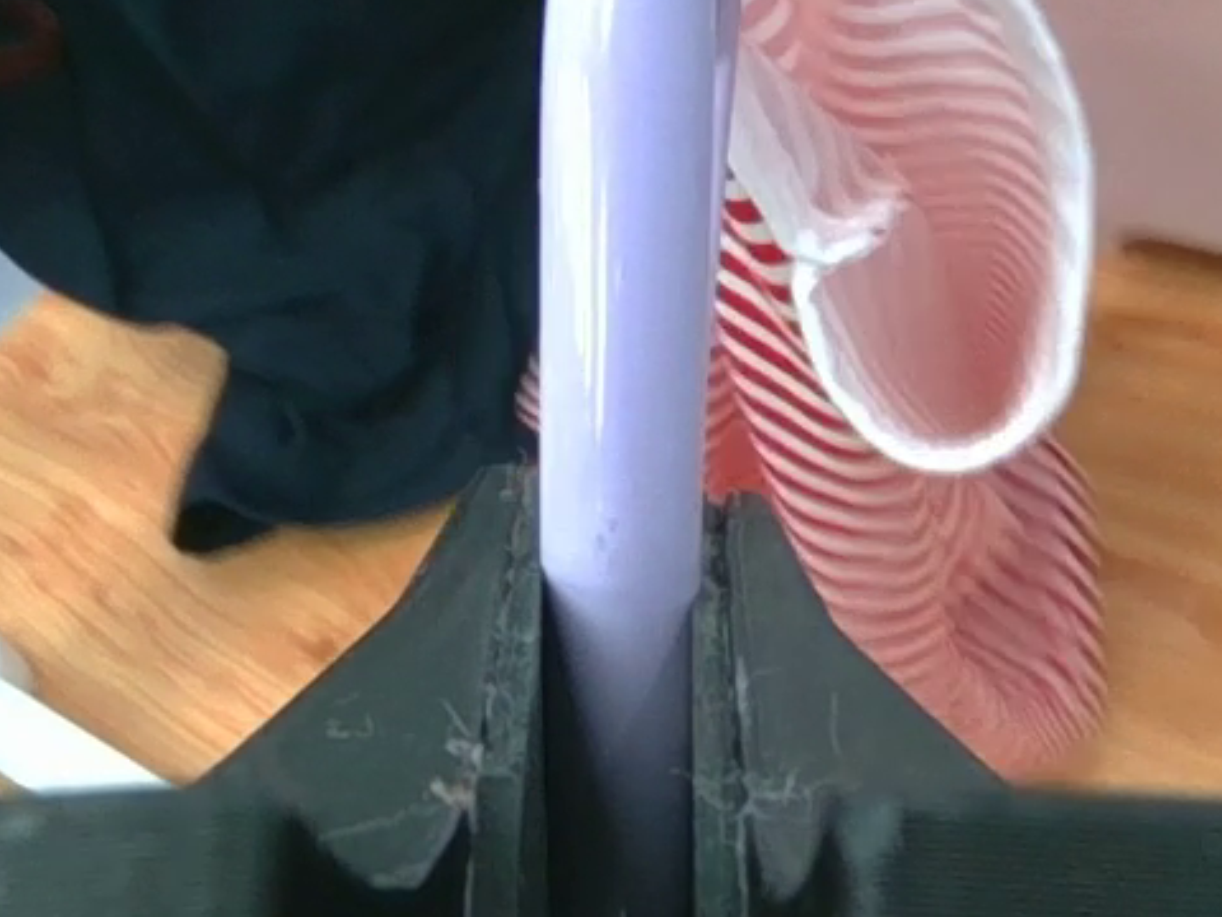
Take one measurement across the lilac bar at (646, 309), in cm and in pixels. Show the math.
Actual span ≈ 1.2 cm
Edge pixels: (542, 308), (710, 311)
Apparent span = √((710 - 542)² + (311 - 308)²) = 168 px
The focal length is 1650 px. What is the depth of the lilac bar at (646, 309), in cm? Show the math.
Distance from the camera = focal length · actual span / apparent span = 1650 · 1.2 / 168 = 11.8 cm
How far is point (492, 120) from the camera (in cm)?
77.3
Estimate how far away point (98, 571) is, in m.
0.716
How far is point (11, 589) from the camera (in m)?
0.729
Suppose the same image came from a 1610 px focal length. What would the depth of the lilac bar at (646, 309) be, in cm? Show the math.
Distance from the camera = focal length · actual span / apparent span = 1610 · 1.2 / 168 = 11.5 cm
